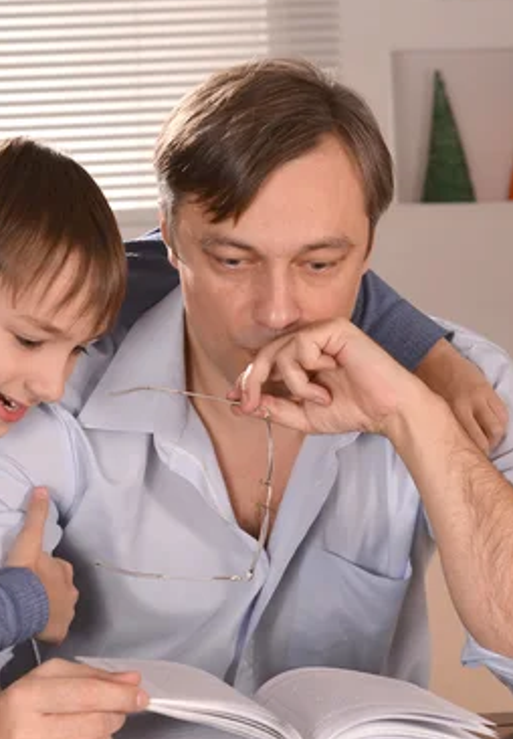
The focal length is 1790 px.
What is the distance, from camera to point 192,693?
1.29 m

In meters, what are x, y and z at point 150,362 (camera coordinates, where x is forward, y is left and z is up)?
(1.87, 0.11, 0.01)

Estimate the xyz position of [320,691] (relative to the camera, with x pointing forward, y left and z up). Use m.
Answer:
(1.40, -0.05, -0.25)

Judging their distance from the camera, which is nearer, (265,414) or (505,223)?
(265,414)

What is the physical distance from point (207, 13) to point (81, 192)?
3.19m

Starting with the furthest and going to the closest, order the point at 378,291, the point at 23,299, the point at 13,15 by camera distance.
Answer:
the point at 13,15, the point at 378,291, the point at 23,299

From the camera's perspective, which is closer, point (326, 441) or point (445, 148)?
point (326, 441)

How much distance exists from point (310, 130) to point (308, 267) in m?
0.14

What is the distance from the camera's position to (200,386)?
76.3 inches

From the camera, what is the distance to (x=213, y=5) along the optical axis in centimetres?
472

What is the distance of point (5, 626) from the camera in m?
1.42

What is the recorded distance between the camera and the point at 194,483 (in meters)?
1.84

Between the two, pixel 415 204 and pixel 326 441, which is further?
pixel 415 204

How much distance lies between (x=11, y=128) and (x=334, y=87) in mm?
2882

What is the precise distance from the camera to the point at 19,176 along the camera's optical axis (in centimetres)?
164

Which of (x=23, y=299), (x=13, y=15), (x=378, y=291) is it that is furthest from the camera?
(x=13, y=15)

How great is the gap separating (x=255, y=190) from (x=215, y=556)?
377mm

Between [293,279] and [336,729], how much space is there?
0.61 m

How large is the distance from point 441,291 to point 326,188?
2.96 metres

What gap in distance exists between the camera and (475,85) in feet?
16.0

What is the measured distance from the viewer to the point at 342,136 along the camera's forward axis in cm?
183

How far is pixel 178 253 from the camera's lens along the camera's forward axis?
186cm

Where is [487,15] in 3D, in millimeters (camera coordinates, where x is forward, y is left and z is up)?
(4682, -609, 933)
